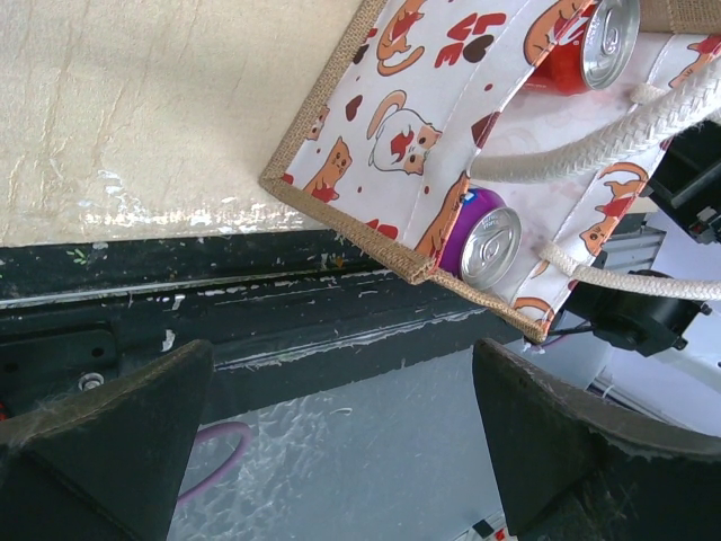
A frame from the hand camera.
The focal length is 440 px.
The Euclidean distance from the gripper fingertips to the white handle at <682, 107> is 4.4 in.
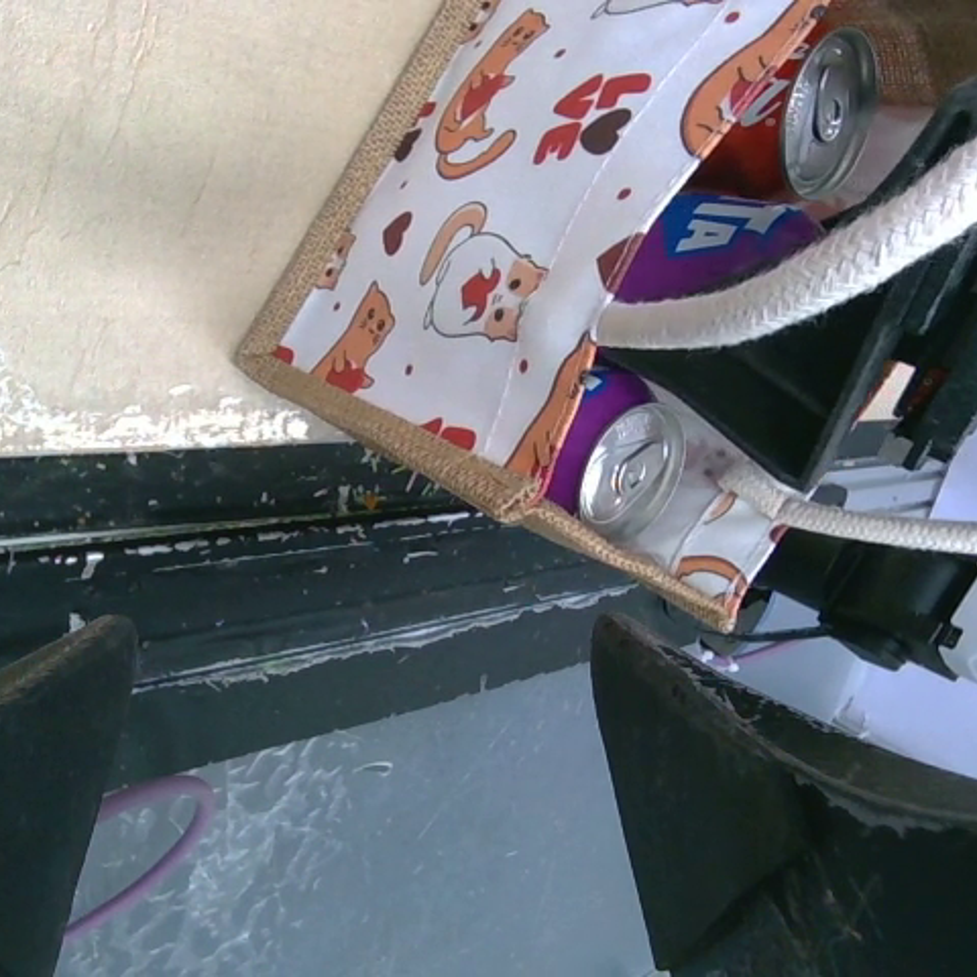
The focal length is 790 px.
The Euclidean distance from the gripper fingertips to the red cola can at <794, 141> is 8.9 in.
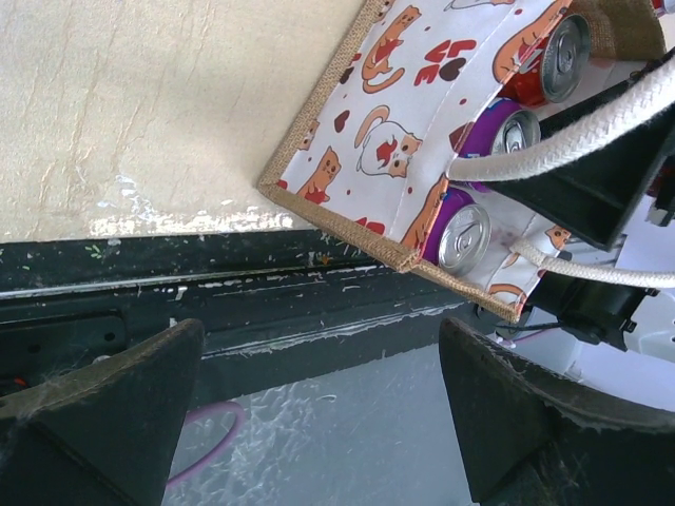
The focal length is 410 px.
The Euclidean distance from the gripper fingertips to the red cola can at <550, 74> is 9.1 in.
